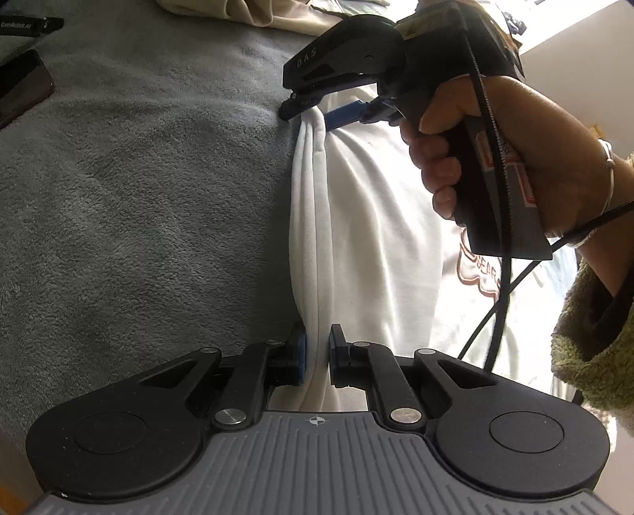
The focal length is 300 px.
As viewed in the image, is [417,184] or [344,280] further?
[417,184]

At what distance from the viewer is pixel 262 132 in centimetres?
22.0

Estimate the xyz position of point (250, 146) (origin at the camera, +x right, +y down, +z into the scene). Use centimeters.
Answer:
(-5.3, -8.8, 21.1)

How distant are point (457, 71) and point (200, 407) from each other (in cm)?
17.7

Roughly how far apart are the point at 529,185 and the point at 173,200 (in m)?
0.207

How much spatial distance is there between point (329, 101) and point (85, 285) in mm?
251

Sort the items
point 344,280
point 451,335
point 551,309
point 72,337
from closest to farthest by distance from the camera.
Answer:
point 72,337 < point 344,280 < point 451,335 < point 551,309

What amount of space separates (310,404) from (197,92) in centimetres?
23.4

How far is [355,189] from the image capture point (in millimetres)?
224

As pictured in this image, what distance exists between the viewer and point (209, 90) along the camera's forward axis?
0.202m

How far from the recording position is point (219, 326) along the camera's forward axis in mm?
169

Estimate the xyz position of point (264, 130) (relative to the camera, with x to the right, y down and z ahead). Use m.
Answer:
(-0.044, -0.106, 0.221)

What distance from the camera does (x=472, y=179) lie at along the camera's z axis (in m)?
0.139

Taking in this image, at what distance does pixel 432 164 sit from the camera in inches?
6.05

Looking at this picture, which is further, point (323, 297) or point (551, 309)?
point (551, 309)

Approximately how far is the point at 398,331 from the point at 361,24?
7.96 inches

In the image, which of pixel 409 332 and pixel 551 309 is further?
pixel 551 309

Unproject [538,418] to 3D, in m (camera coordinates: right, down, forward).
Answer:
(0.053, 0.038, 0.050)

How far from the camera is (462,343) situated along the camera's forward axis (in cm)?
26.2

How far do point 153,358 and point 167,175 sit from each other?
0.115 metres

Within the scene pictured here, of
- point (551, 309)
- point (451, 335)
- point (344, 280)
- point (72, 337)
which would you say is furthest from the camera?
point (551, 309)

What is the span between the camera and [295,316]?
0.634ft

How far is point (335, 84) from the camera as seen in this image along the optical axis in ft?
0.566
